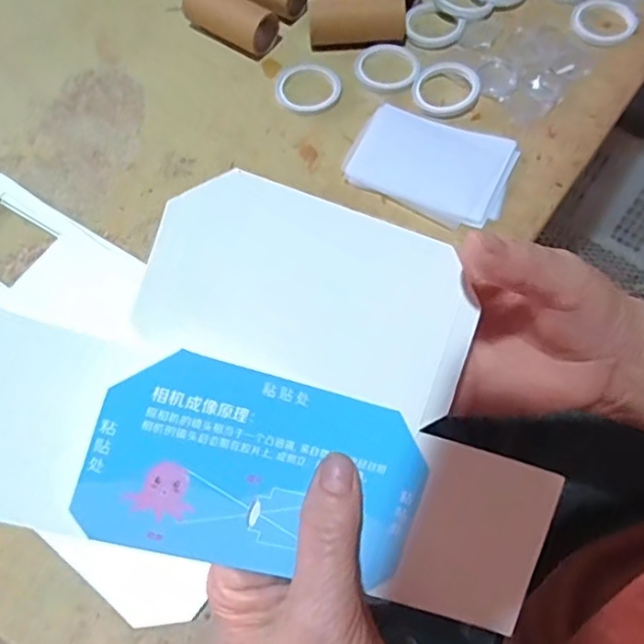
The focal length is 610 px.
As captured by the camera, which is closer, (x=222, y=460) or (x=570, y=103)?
(x=222, y=460)

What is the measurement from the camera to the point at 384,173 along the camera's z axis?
41.1 centimetres

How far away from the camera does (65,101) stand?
1.487 feet

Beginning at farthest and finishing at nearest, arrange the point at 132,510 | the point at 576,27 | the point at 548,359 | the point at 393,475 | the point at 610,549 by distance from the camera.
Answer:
1. the point at 576,27
2. the point at 610,549
3. the point at 548,359
4. the point at 393,475
5. the point at 132,510

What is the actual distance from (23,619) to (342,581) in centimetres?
18.9

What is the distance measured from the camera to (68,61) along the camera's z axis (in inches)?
18.56

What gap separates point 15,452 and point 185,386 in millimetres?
63

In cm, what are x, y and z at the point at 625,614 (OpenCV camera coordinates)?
(15.7, 15.1, 31.7)

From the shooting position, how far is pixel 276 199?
0.754ft

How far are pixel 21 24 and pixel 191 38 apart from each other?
0.469ft

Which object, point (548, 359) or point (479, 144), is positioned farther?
point (479, 144)

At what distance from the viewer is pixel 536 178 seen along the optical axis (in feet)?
1.354

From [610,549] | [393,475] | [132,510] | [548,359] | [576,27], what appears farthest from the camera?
[576,27]

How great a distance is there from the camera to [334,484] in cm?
22.9

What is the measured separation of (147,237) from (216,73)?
0.154 metres

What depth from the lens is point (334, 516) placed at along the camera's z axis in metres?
0.222

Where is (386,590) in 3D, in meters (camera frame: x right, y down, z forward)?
(0.026, 0.110, 0.249)

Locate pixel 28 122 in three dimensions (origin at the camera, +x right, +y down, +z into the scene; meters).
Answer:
(-0.217, -0.147, 0.445)

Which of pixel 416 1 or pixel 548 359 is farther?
pixel 416 1

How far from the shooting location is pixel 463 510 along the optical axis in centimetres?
25.3

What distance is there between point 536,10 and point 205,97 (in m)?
0.270

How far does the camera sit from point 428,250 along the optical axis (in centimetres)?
24.0

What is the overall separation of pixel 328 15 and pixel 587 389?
0.339m
